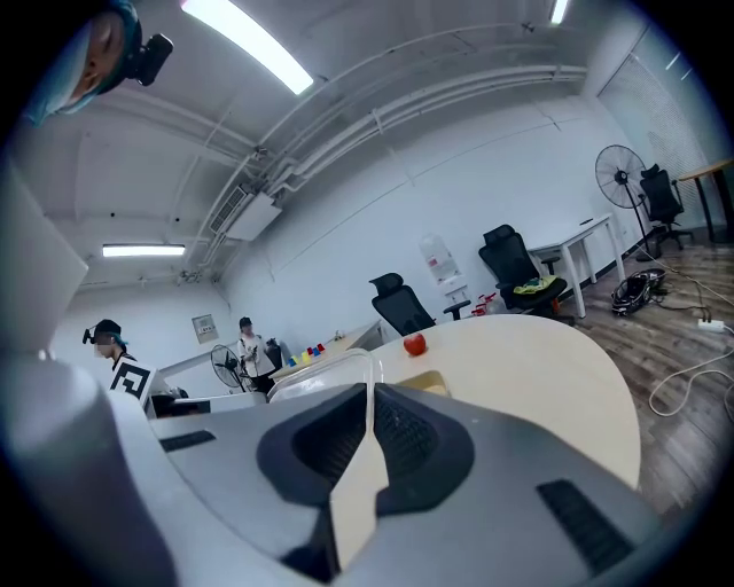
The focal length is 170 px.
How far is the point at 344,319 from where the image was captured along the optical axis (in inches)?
96.77

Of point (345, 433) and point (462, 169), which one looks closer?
point (345, 433)

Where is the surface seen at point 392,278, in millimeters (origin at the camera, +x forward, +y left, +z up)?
(1529, -213, 171)

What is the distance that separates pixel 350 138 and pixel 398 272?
71.23 inches

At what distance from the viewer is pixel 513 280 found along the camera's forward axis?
5.013 feet

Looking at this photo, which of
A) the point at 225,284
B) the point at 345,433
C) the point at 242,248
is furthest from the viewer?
the point at 225,284

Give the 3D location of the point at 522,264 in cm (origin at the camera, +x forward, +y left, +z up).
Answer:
(148.4, -164.1, 35.3)

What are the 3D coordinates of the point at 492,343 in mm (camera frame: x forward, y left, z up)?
(433, -359, -134)

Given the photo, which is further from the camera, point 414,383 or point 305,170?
point 305,170

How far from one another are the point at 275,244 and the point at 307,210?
2.795 ft

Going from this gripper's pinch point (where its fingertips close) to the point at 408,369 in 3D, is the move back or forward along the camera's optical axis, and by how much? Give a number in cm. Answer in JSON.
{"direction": "forward", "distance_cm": 43.3}

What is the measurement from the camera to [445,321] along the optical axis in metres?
2.008

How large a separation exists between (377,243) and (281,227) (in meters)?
1.758

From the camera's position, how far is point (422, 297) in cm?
207.4

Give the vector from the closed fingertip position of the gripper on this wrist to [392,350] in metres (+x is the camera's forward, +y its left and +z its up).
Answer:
(0.704, -0.122, -0.203)

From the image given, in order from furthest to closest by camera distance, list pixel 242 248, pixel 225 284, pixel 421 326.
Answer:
pixel 225 284, pixel 242 248, pixel 421 326

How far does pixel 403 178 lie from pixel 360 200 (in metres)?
0.633

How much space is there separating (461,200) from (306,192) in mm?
2264

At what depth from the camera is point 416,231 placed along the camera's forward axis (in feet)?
6.571

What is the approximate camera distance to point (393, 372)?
0.578 meters

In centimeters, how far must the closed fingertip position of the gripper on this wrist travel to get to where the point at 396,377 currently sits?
47.9

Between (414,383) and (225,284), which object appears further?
(225,284)

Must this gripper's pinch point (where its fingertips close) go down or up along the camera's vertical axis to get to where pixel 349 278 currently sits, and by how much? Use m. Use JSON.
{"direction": "up", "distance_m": 0.317}

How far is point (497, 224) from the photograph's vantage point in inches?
65.80

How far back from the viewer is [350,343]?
4.860 feet

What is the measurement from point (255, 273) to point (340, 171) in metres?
2.393

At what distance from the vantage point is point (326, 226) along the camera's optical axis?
7.863 feet
